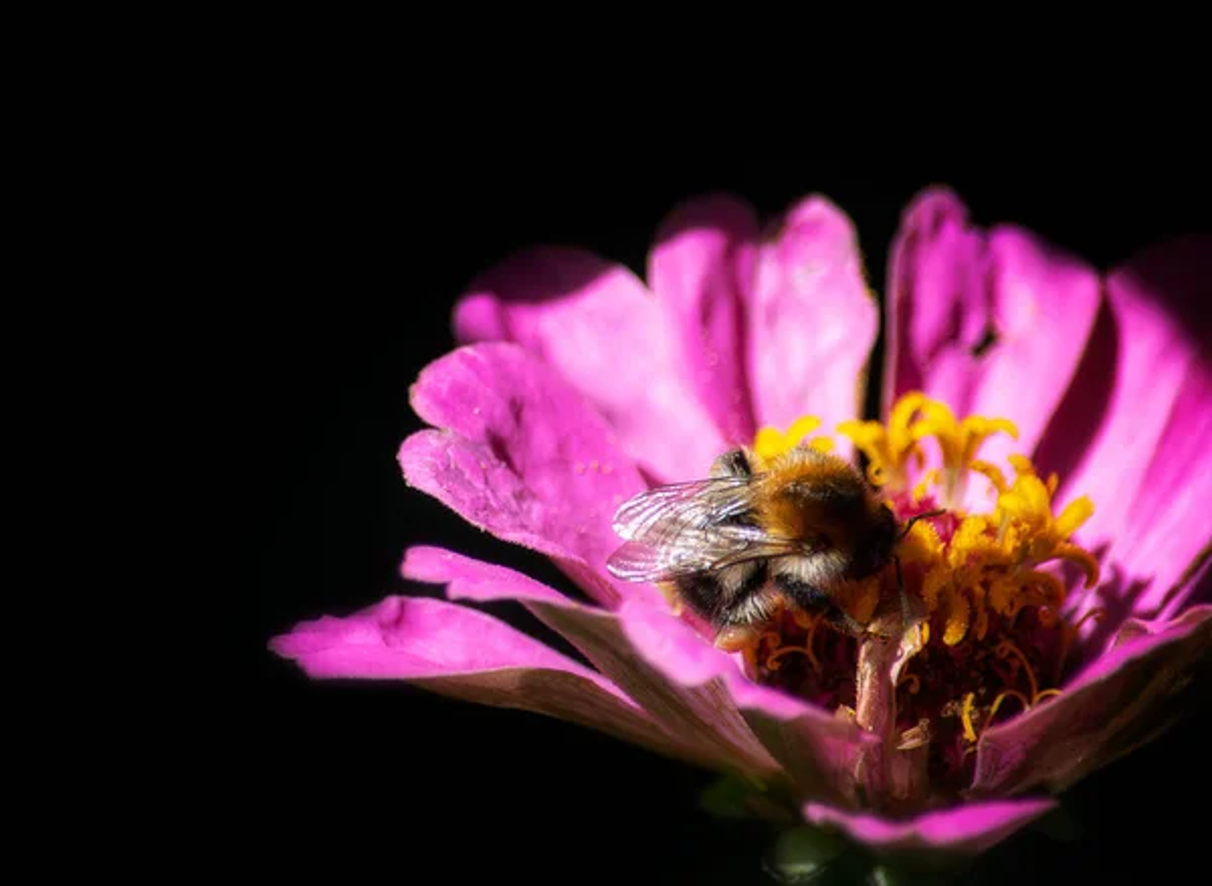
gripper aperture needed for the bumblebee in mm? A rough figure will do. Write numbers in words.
Eight millimetres

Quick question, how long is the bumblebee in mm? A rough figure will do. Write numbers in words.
Thirteen millimetres

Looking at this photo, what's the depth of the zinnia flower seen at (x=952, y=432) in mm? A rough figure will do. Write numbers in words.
One hundred thirty-eight millimetres

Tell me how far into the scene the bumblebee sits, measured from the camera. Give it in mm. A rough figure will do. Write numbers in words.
One hundred nineteen millimetres

